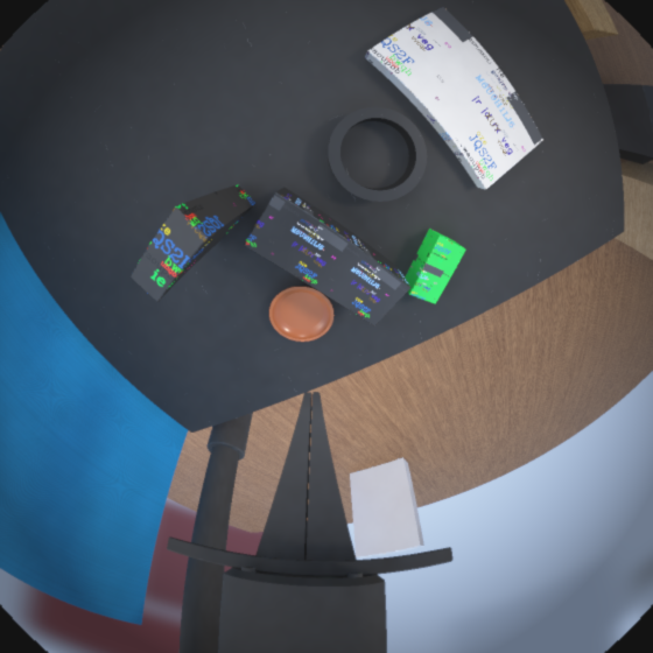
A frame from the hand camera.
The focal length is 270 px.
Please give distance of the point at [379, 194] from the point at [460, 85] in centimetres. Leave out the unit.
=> 16
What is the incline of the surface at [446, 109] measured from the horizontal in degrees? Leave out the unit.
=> 0
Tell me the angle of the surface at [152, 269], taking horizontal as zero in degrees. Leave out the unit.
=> 0
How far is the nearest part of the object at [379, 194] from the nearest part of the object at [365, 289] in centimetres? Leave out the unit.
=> 4
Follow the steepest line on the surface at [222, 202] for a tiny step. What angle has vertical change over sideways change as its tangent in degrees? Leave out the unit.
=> 90
